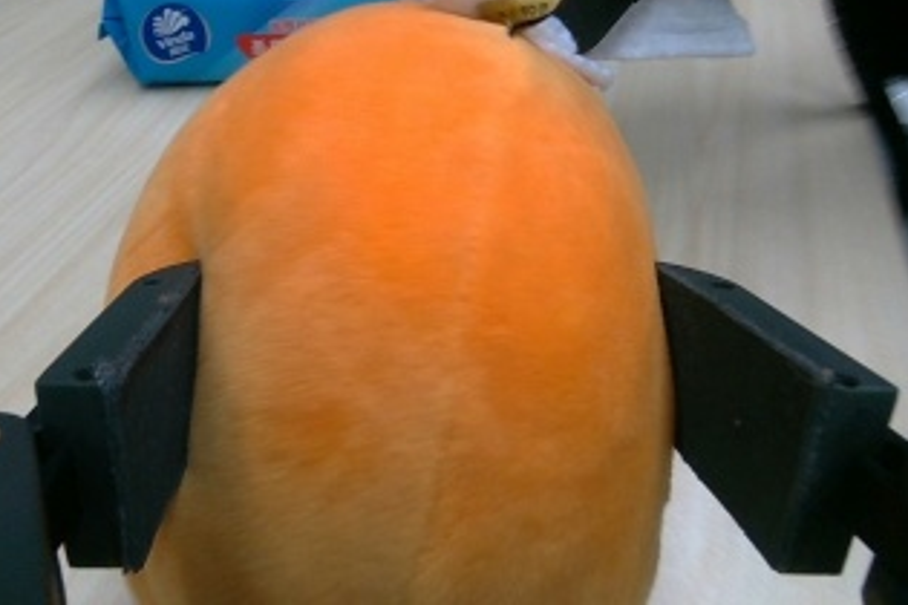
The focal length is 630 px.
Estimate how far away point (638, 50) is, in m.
0.146
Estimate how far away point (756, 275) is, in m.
0.211
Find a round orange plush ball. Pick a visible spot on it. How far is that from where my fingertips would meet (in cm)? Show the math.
Where the fingertips would meet: pixel (425, 301), depth ~ 11.4 cm
Round orange plush ball: pixel (396, 188), depth ~ 8.7 cm
Forward = object depth - fingertip depth = 8.7 - 11.4 = -2.7 cm
Right of the fingertips ~ -0.6 cm
Down from the fingertips ~ -1.7 cm
Distance = sqrt(forward**2 + right**2 + down**2) = sqrt((-2.7)**2 + (-0.6)**2 + (-1.7)**2) = 3.2 cm
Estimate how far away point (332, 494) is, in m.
0.066
